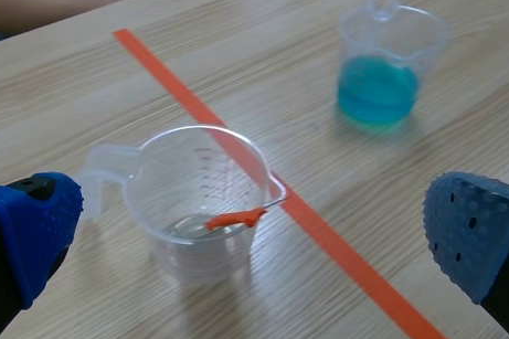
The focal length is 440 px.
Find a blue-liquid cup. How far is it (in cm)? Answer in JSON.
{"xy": [393, 42], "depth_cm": 43.3}
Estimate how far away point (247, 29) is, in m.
0.532
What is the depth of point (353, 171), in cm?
39.0
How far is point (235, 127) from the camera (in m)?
0.423
